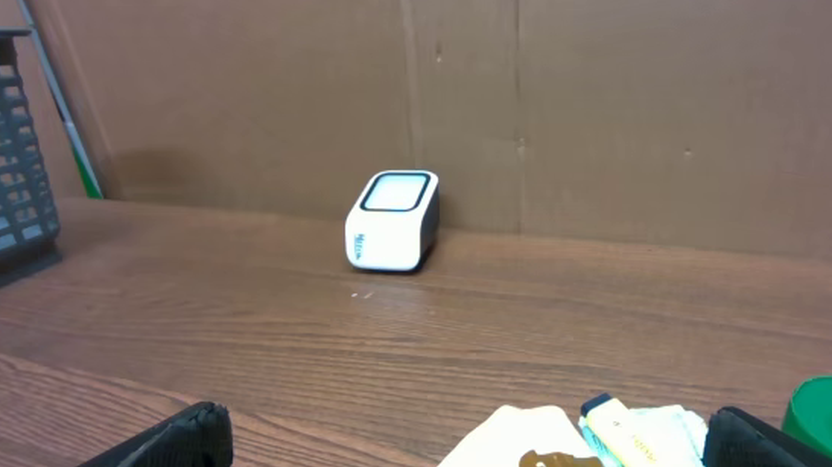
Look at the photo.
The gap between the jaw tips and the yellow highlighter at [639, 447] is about 22.2 cm.
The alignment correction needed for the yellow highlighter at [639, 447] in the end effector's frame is 9.5 cm to the right and 14.8 cm down.
